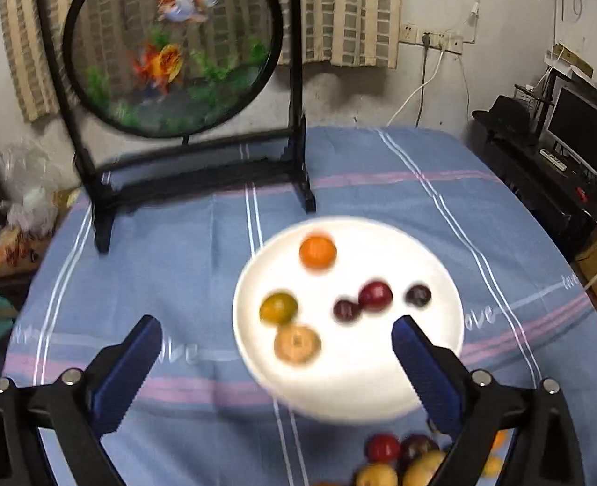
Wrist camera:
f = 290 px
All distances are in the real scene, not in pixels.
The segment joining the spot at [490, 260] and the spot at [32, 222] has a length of 132.6 cm.
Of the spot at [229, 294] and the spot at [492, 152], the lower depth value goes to the spot at [229, 294].
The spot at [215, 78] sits 33.2 cm from the camera.
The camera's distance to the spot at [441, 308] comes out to 30.7 cm.
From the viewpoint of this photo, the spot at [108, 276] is 34.0 cm away.
